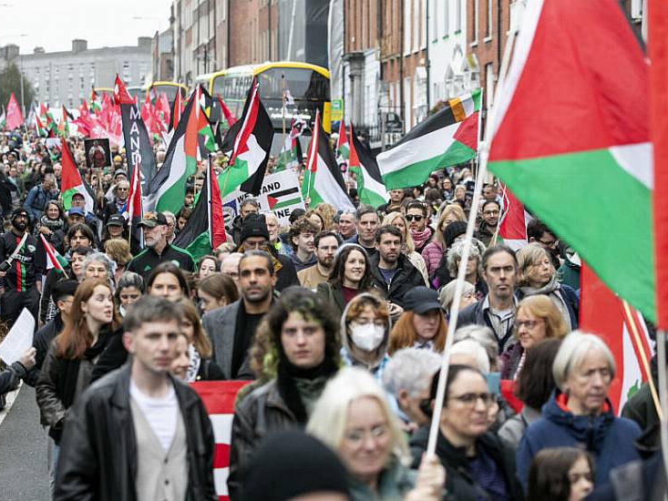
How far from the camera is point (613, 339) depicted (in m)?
7.31

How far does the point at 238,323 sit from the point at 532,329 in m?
1.45

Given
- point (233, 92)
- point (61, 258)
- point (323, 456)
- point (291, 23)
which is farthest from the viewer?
point (291, 23)

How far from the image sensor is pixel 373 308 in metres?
6.40

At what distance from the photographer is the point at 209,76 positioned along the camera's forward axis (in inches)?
2054

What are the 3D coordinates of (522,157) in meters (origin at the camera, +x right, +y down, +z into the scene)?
(0.65, -0.32, 5.24)

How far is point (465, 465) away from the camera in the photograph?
192 inches

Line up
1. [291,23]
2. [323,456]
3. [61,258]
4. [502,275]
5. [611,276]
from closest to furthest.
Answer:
[323,456] < [611,276] < [502,275] < [61,258] < [291,23]

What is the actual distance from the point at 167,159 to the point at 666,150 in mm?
12195

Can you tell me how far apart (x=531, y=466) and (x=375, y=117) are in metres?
50.1

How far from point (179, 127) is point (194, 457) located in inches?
448

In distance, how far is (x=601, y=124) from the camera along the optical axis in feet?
17.2

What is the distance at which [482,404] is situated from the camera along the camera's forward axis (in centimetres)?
490

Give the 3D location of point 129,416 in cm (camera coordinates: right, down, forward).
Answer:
(-70, 57, 522)

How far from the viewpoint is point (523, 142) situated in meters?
5.23

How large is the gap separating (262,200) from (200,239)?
2.38 meters

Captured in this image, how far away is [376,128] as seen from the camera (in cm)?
5027

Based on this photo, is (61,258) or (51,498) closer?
(51,498)

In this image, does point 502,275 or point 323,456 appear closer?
point 323,456

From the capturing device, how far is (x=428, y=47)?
4216 centimetres

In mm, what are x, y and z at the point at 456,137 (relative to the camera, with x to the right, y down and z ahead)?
(1184, -1100, 14789)

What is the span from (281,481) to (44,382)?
4.44 metres

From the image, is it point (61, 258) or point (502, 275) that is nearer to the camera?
point (502, 275)
